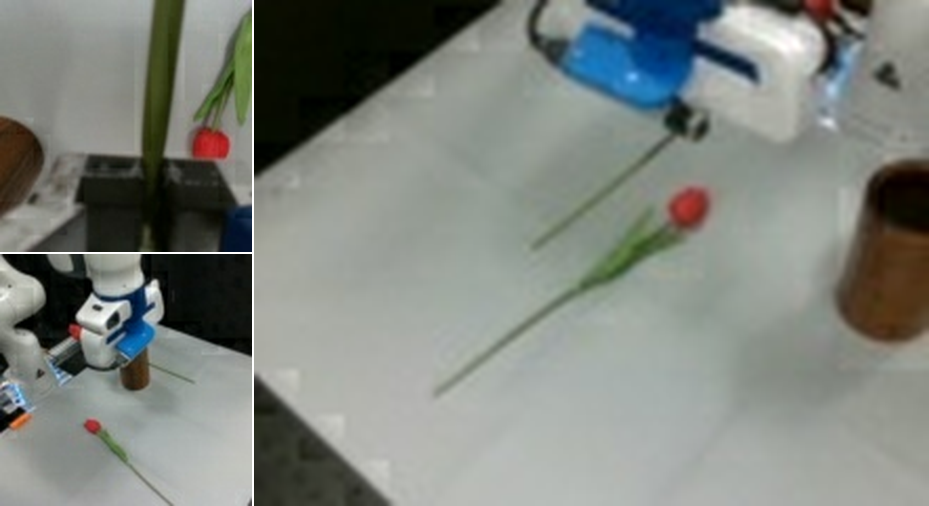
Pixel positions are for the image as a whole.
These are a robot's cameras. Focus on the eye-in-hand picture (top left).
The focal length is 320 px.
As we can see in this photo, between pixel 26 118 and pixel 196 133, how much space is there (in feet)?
0.565

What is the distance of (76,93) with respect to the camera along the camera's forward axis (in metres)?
0.310

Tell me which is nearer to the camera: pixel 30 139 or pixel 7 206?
pixel 7 206

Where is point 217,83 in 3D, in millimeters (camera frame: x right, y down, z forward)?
(76, -50, 299)

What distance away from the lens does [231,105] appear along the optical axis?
0.307m

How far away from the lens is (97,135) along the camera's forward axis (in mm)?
326

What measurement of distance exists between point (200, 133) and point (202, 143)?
0.011 meters

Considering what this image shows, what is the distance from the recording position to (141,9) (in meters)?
0.277

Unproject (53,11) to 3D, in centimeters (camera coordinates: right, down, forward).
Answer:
(-7.2, -10.9, 28.1)

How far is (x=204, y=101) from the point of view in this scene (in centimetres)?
30.5

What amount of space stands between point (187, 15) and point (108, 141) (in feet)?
0.466

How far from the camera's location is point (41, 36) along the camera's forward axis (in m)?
0.290

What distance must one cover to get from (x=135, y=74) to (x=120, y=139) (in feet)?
0.227

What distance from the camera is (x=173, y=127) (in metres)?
0.319

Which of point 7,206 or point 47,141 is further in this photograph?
point 47,141

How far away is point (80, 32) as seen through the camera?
287 mm

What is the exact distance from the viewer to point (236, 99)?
0.277 m

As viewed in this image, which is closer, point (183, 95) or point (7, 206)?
point (7, 206)

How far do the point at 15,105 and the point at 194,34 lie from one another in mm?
184

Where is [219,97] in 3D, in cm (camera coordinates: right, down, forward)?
(7.8, -3.6, 29.8)

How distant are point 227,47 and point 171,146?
0.108 m
